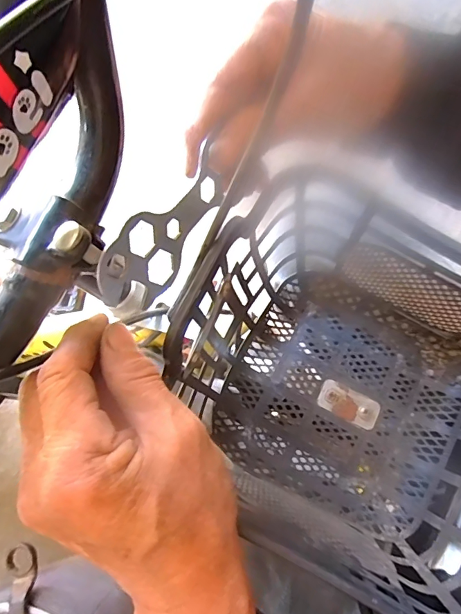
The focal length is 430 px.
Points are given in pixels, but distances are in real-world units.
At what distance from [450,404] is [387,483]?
0.077 metres

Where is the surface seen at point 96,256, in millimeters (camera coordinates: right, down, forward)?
(-58, -22, 186)

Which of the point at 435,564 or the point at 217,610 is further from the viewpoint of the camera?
the point at 435,564

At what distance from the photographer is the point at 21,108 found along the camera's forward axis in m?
0.145

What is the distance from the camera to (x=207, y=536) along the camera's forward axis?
0.166 meters

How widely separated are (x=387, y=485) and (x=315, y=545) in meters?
0.122

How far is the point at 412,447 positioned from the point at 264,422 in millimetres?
115

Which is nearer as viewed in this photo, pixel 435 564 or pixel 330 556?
pixel 330 556

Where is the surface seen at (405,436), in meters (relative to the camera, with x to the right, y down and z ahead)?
(0.136, 0.101, 0.331)

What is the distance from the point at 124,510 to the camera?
153 millimetres

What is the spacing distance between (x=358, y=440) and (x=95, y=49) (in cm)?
30.6

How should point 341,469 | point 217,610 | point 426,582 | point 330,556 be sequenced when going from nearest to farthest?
point 217,610 → point 330,556 → point 426,582 → point 341,469

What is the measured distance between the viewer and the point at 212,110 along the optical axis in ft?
0.682

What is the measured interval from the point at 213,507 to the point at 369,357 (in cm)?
21.8

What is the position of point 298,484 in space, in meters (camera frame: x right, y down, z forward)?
(0.052, 0.135, 0.325)

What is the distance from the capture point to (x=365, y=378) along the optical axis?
344 millimetres

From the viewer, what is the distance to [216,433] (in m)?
0.329

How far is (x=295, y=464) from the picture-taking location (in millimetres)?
332

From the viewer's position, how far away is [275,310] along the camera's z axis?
1.160 ft

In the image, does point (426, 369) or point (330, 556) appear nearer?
point (330, 556)

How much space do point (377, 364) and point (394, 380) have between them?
0.69 inches

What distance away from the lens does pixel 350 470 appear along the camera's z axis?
1.082 feet

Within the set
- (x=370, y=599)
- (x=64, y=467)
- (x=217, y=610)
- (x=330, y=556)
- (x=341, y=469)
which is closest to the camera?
(x=64, y=467)
